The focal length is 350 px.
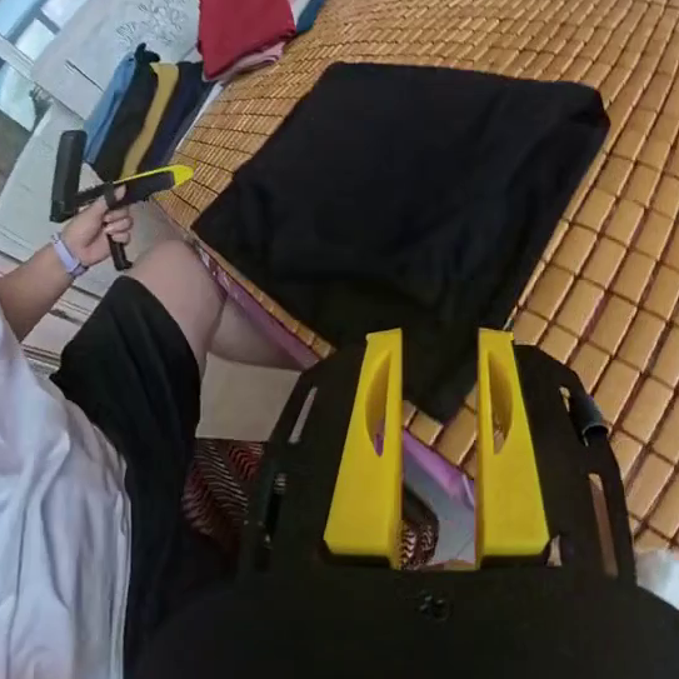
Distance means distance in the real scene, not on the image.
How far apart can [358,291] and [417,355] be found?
8.2 centimetres

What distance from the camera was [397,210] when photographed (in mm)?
303

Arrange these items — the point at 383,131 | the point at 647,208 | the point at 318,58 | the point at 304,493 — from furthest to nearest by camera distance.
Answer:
the point at 318,58, the point at 383,131, the point at 647,208, the point at 304,493

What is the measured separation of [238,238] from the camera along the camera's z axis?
1.413ft

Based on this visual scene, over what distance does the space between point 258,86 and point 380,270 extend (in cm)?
63.0

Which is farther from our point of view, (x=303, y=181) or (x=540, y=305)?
(x=303, y=181)

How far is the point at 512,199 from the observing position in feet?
0.80

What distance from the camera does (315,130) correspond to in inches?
16.17

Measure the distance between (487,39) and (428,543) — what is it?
852 mm

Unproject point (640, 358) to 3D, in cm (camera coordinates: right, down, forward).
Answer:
(18.8, 1.4, 16.6)

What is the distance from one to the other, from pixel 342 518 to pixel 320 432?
0.077 feet

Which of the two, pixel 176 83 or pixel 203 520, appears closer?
pixel 203 520

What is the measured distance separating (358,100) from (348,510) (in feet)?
1.51

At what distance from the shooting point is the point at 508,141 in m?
0.26

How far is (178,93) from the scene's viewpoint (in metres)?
0.70

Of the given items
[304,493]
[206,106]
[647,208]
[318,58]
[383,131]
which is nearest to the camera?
[304,493]

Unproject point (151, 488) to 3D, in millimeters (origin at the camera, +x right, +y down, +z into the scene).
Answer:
(-210, 155, 344)

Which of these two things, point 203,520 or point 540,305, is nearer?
point 540,305

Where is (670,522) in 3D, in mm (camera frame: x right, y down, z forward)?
(191, 117, 130)

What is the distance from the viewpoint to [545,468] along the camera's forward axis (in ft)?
0.20

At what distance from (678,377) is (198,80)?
3.488ft

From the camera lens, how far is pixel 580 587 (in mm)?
38

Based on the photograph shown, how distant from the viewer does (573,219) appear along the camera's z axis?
0.21 meters
